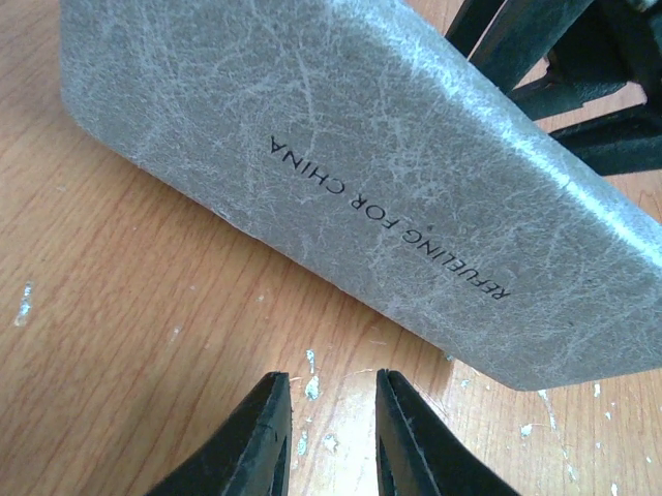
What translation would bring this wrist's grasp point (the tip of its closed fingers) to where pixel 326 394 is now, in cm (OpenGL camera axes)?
(-0.2, -1.0, -3.1)

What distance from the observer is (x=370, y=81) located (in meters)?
0.073

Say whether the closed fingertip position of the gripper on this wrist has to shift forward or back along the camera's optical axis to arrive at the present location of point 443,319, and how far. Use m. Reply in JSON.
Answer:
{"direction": "forward", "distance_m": 0.024}

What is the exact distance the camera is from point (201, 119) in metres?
0.091

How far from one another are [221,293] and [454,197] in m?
0.072

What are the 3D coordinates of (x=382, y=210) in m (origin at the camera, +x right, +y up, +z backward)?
(0.013, 0.009, -0.095)

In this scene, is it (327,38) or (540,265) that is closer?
(327,38)

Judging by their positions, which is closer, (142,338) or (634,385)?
(142,338)

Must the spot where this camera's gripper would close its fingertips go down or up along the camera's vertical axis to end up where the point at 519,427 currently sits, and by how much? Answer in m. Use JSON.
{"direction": "down", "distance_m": 0.036}

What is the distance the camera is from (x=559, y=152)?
81 millimetres

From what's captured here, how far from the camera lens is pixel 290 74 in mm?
77

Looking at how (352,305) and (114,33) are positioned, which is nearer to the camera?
(114,33)

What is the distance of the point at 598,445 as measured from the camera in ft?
0.581

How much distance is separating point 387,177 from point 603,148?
5.8cm

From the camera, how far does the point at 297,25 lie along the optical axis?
0.228ft

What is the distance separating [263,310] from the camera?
4.95 inches

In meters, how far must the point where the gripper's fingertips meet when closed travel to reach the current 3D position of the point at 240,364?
0.035

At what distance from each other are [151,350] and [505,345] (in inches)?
3.99

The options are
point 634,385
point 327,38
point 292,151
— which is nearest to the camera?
point 327,38

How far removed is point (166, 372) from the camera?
107mm

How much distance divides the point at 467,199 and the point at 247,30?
55 mm

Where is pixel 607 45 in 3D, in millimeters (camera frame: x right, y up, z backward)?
(94, 68, -134)

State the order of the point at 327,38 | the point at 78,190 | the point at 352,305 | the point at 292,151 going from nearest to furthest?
the point at 327,38, the point at 292,151, the point at 78,190, the point at 352,305

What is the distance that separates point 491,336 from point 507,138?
6.6 cm

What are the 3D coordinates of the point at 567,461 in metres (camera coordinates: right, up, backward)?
(0.099, -0.088, -0.165)

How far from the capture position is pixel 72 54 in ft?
0.292

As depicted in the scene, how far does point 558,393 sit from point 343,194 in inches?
5.81
